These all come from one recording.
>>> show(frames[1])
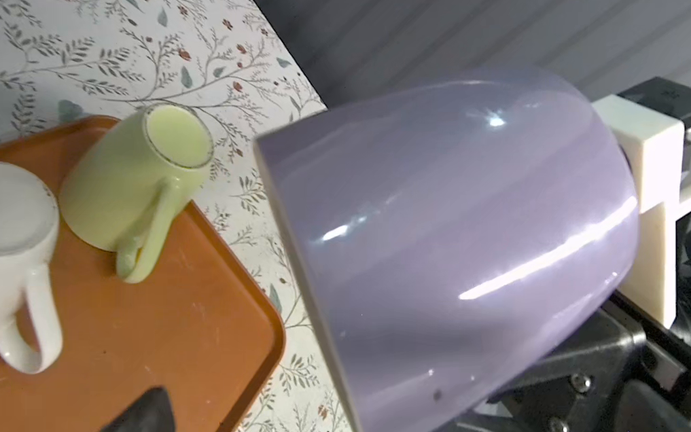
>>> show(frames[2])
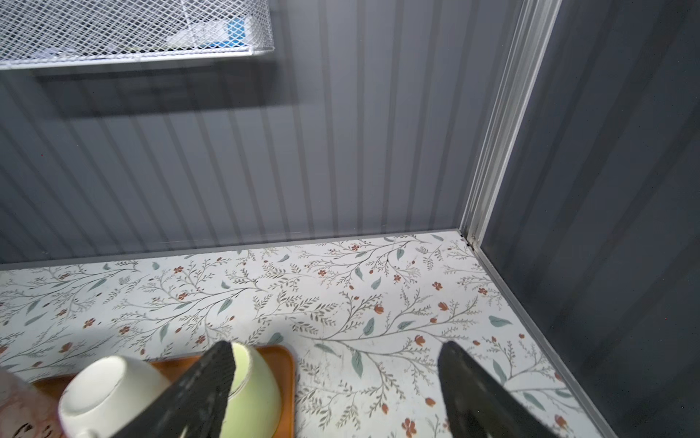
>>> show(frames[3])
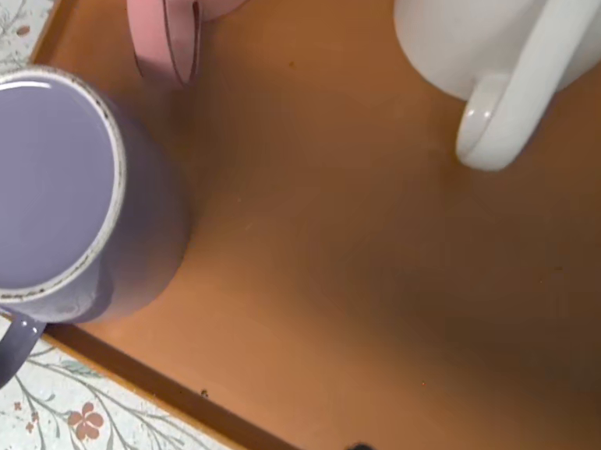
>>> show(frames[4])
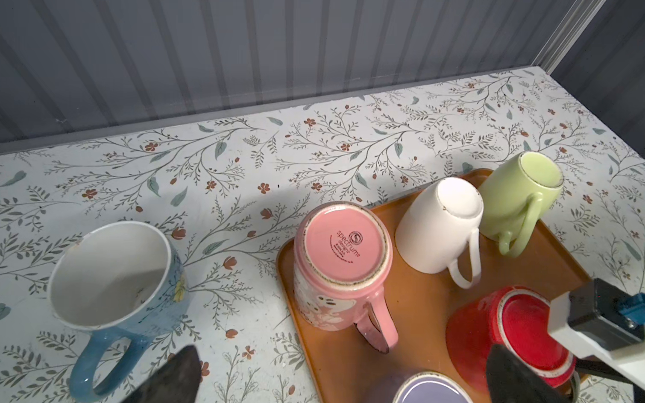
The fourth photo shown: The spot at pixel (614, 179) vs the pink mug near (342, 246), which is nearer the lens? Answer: The pink mug near (342, 246)
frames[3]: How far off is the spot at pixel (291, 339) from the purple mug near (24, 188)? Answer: 12.7 cm
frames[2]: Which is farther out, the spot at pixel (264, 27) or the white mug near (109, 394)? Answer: The spot at pixel (264, 27)
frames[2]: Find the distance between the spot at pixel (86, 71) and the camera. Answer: 38.1 cm
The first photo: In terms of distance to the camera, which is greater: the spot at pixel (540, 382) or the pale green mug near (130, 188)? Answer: The pale green mug near (130, 188)
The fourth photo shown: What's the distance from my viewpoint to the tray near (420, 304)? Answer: 33.8 cm
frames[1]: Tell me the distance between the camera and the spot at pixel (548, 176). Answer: 10.3 cm
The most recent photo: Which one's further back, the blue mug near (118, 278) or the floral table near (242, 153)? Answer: The floral table
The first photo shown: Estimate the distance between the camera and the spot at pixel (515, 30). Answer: 61.2 cm
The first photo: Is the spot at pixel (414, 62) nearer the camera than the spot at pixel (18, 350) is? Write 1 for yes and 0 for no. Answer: 0
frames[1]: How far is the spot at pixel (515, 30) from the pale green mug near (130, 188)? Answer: 53.1 cm
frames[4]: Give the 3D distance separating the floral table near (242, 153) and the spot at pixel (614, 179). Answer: 64.8 cm
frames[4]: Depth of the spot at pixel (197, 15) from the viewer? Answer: 39.1 cm
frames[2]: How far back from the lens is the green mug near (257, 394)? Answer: 25.1 cm
